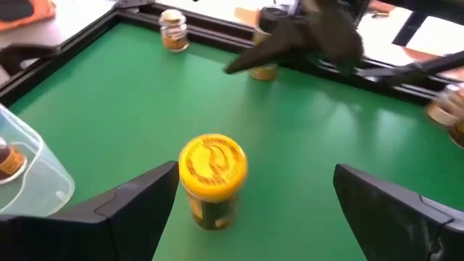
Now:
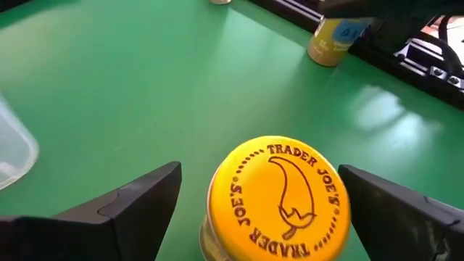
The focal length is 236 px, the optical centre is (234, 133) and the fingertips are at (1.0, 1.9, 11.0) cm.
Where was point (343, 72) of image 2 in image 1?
[280, 82]
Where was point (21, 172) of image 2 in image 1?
[68, 197]
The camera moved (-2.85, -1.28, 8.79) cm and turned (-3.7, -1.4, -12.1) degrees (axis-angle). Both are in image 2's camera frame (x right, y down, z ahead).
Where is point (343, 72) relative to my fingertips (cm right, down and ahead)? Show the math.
In image 1: (280, 82)
Lens distortion: small
Without the rotation = (280, 82) rotated by (3.7, 1.4, 12.1) degrees = (298, 77)
Disparity in x = 298 − 343 = -45 px
Pixels from centre = 298 − 234 = 64 px
Depth = (focal length × move right − pixels from centre × move ahead) ÷ disparity = (236 × (-2.85) − 64 × 8.79) ÷ (-45) = (-672.6 − 562.56) ÷ (-45) = -1235.16 ÷ (-45) = 27.4 cm
Right of the camera ≈ 12.8 cm
Down from the camera ≈ -7.0 cm
From the fingertips = (right, down, depth) − fingertips = (12.8, -7.0, 27.4) − (1.0, 1.9, 11.0) = (11.8, -8.9, 16.4) cm
Between the fingers? no
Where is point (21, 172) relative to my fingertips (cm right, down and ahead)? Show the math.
In image 1: (68, 197)
Lens distortion: small
Without the rotation = (68, 197) rotated by (3.7, 1.4, 12.1) degrees = (70, 146)
Disparity in x = 70 − 21 = 49 px
Pixels from centre = 70 − 234 = -164 px
Depth = (focal length × move right − pixels from centre × move ahead) ÷ disparity = (236 × (-2.85) − (-164) × 8.79) ÷ 49 = (-672.6 − (-1441.56)) ÷ 49 = 768.96 ÷ 49 = 15.7 cm
Right of the camera ≈ -14.4 cm
Down from the camera ≈ 2.7 cm
From the fingertips = (right, down, depth) − fingertips = (-14.4, 2.7, 15.7) − (1.0, 1.9, 11.0) = (-15.4, 0.8, 4.7) cm
Between the fingers? no
